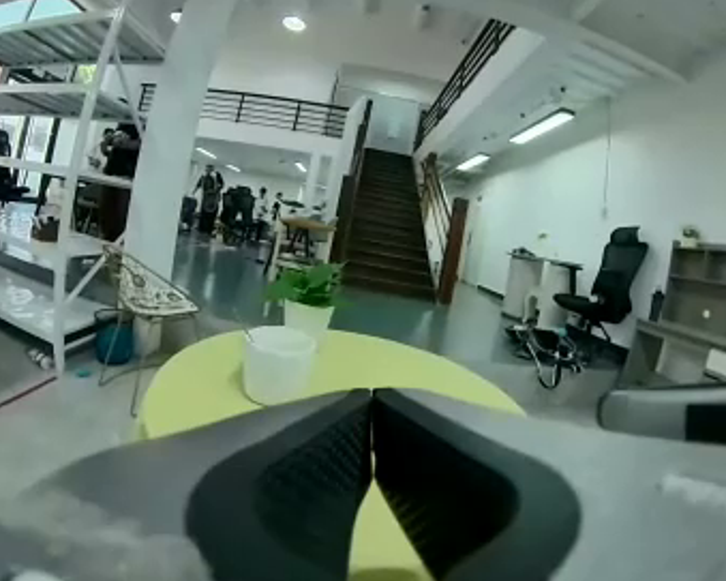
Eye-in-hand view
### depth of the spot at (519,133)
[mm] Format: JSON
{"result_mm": 3134}

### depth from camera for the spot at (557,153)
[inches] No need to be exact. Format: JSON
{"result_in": 127}

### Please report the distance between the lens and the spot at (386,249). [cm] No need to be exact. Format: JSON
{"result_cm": 403}

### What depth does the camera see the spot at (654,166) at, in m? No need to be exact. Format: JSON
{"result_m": 1.96}

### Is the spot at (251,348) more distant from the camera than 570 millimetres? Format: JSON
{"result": false}

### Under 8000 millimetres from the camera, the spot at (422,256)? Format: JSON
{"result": true}

